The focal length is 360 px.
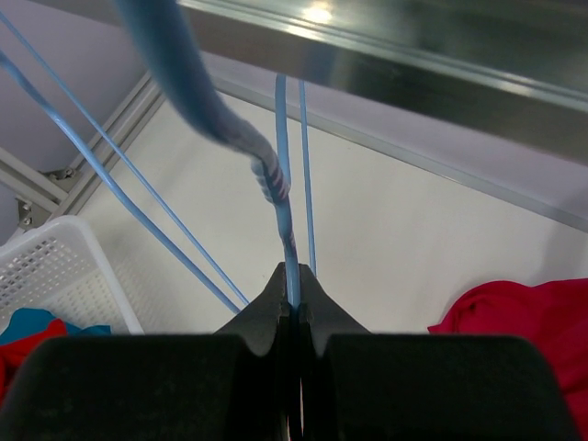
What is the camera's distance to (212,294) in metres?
0.532

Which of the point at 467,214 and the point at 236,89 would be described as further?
the point at 236,89

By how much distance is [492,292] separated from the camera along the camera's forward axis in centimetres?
47.6

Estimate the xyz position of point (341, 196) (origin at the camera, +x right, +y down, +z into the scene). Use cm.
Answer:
(7.0, -4.6, 58.4)

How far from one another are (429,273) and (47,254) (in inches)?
21.51

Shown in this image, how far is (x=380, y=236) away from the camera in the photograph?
55.2 cm

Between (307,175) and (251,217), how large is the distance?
0.375ft

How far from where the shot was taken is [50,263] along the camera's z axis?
1.681 ft

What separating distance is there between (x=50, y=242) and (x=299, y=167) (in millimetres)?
381

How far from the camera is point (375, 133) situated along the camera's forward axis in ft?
2.023

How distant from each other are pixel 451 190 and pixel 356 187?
5.96 inches

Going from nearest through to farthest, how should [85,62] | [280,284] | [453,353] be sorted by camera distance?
[453,353], [280,284], [85,62]

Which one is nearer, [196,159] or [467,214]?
[467,214]

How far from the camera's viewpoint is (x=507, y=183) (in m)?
0.563

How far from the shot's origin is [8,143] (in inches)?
20.77

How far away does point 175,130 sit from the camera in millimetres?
658

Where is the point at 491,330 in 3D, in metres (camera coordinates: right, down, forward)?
(0.245, 0.134, 0.452)

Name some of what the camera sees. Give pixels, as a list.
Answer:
- empty blue hanger (291,248)
